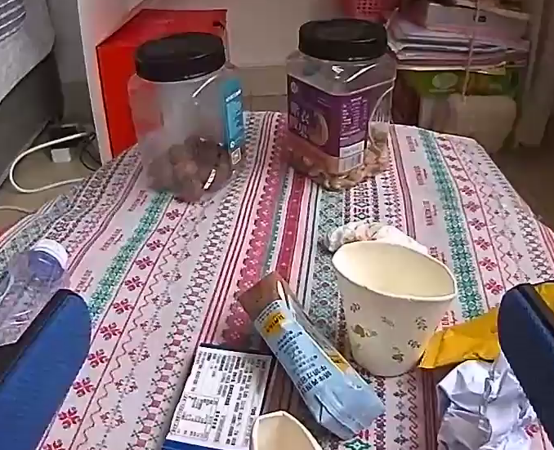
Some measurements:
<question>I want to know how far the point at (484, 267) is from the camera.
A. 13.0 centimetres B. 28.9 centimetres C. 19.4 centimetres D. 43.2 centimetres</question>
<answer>D</answer>
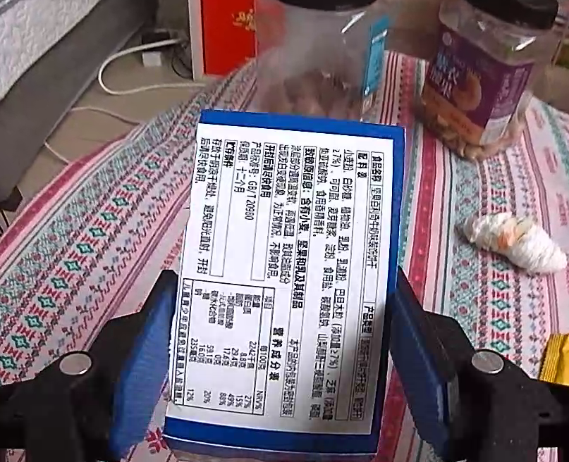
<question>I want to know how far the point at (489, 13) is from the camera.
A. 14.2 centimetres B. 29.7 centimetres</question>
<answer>B</answer>
